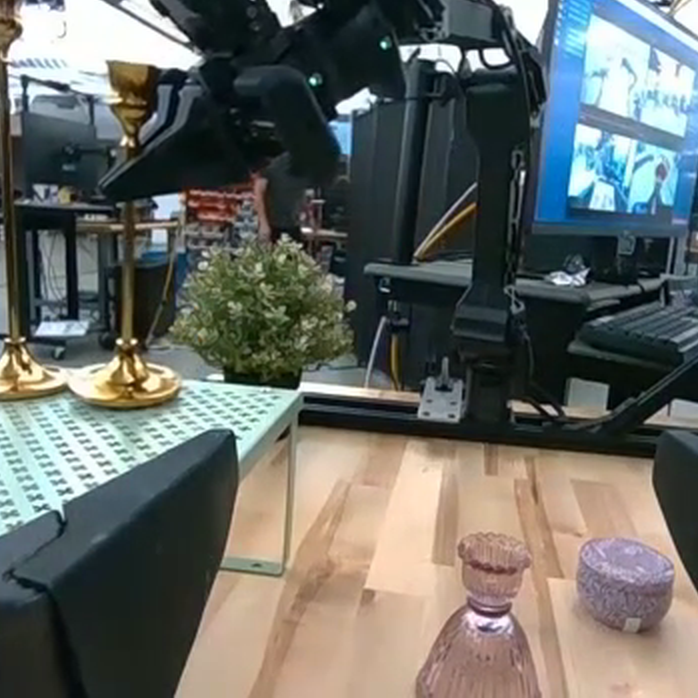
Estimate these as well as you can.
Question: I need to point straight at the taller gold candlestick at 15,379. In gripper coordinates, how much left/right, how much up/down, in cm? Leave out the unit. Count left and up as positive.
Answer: (20.8, -7.7)

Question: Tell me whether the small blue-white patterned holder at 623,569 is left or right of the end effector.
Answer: right

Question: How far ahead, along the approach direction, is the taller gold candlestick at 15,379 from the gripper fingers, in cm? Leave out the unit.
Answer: 21.3

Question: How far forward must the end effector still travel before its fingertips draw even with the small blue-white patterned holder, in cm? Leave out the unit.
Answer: 24.4

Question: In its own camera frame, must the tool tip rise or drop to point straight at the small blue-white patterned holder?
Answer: down

